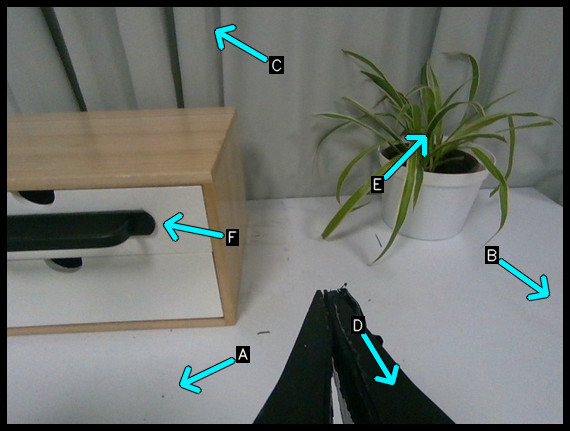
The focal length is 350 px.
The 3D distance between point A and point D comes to fourteen inches.
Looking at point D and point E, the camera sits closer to point D.
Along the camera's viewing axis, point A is fourteen inches out.
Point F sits fourteen inches from the camera.
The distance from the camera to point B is eighteen inches.
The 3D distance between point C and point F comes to fourteen inches.
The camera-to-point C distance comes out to twenty-one inches.
